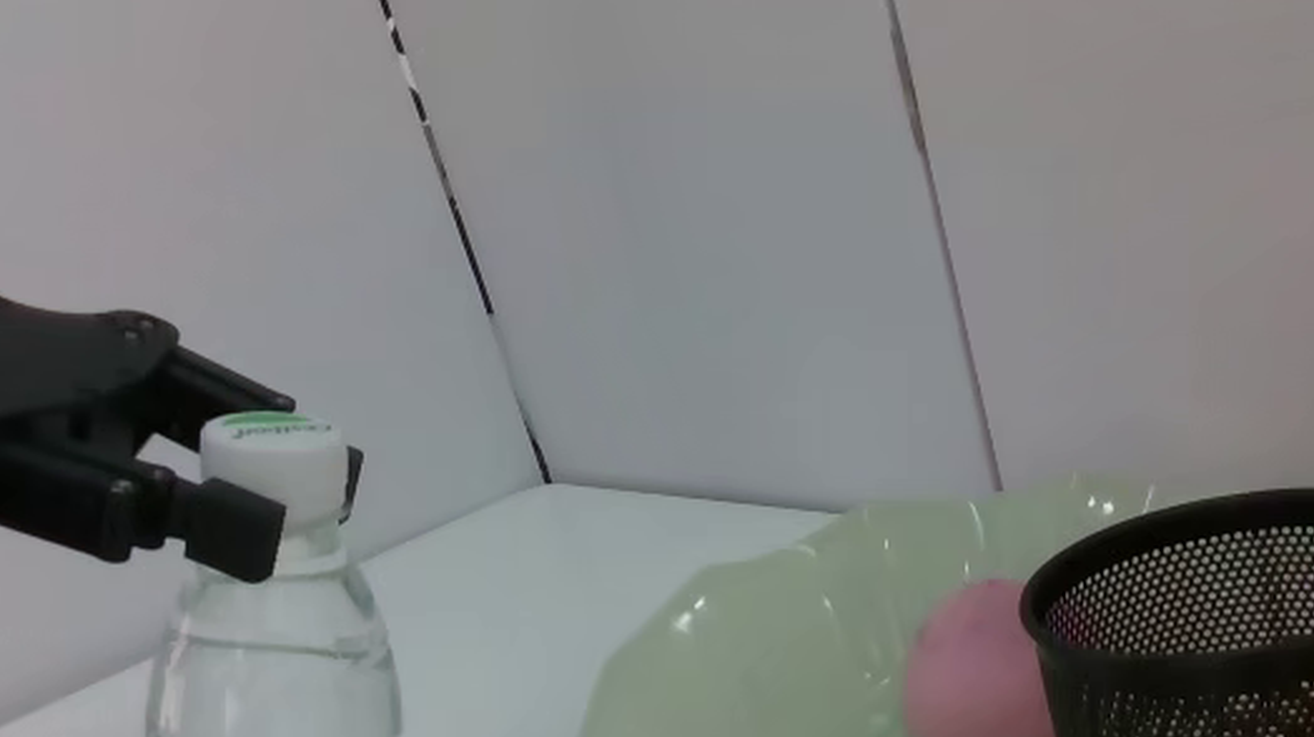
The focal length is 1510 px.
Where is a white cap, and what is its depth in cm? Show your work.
Pixel: (277, 454)
Edges: (201, 447), (351, 489)
Apparent size = √((351 − 201)² + (489 − 447)²) = 156 px
Real size ≈ 3.2 cm
Depth = focal length × real size ÷ apparent size = 1510 × 3.2 ÷ 156 = 31.0 cm
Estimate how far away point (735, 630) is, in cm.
51.4
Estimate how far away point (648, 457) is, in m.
0.870
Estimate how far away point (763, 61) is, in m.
0.656
